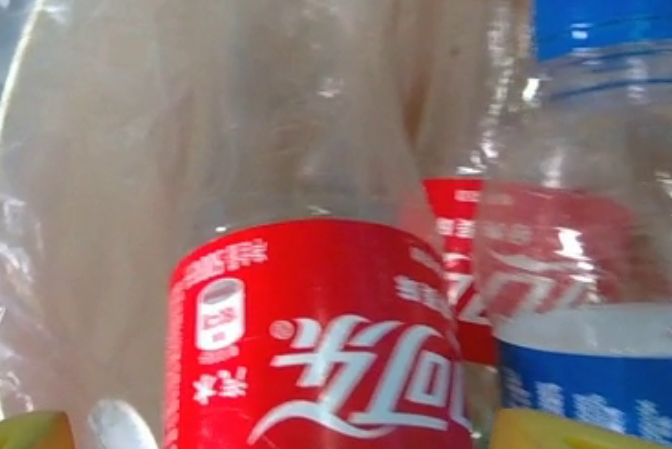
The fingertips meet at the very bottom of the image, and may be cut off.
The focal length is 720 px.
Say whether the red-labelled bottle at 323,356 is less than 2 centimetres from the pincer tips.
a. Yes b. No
b.
